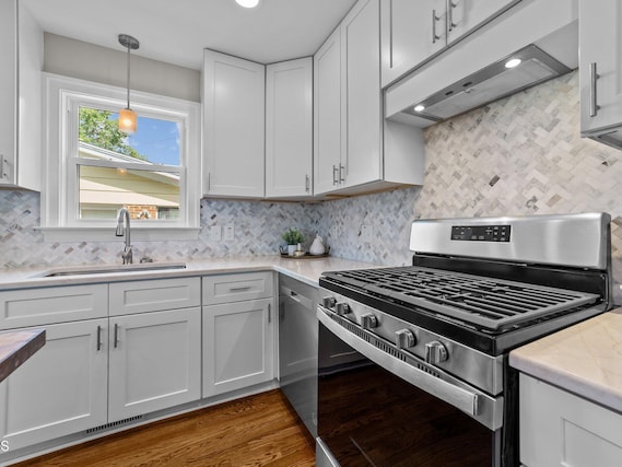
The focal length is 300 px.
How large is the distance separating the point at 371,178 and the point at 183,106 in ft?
5.75

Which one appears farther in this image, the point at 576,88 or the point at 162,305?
the point at 162,305

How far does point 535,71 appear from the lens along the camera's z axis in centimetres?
106

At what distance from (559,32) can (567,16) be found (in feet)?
0.13

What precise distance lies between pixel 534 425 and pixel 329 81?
6.71ft

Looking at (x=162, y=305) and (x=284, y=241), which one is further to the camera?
(x=284, y=241)

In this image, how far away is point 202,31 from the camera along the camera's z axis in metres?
2.03

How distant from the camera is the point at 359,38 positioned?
1694mm

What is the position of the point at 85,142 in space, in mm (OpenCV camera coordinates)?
(-1635, -662, 2270)

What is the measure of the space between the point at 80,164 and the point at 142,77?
2.63ft

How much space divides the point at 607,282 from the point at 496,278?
336 millimetres

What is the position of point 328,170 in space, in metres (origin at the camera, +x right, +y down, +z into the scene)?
(0.12, -0.43, 2.05)

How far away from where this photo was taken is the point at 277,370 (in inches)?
82.9

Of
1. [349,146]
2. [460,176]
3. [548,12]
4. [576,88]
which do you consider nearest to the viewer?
[548,12]

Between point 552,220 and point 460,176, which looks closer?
point 552,220

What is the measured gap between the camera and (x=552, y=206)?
1110 millimetres

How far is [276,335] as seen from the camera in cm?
210

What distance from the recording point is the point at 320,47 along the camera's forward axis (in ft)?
7.08

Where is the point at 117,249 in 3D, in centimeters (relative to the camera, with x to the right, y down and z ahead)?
(-140, 12, 225)

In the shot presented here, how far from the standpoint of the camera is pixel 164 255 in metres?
2.37

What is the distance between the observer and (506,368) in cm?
59

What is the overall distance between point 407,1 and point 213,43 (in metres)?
1.42

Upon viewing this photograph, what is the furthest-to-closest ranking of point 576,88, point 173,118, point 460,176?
point 173,118
point 460,176
point 576,88
